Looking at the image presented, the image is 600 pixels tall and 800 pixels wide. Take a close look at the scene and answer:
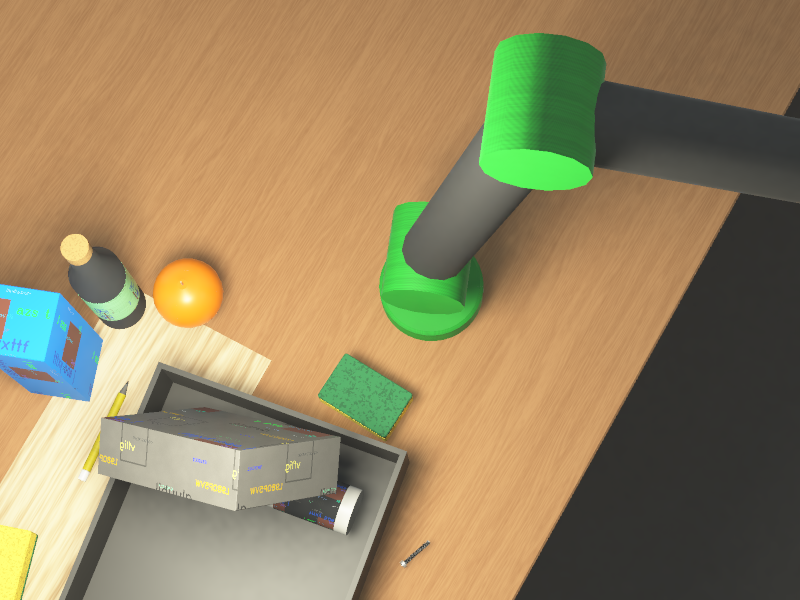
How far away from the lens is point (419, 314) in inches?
73.11

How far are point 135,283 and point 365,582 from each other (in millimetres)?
434

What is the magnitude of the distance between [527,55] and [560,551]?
5.097 ft

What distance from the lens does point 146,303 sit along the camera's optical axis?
1911mm

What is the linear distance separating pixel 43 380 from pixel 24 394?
10.8cm

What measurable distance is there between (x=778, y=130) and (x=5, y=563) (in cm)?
99.0

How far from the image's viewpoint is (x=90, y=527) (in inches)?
69.56

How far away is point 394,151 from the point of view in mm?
1949

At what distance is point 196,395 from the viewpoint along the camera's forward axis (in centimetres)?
187.5

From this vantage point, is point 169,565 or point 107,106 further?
point 107,106

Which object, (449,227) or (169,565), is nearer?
(449,227)

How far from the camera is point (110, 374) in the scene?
6.199 ft

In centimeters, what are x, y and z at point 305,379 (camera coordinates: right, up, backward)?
(-11.1, -9.3, -187.9)

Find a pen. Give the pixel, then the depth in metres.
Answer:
(95, 447), 1.856 metres

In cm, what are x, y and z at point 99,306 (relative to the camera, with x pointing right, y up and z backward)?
(-33.8, -0.7, -180.4)

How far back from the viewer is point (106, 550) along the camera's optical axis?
1831mm

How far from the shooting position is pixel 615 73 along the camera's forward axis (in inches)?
77.30
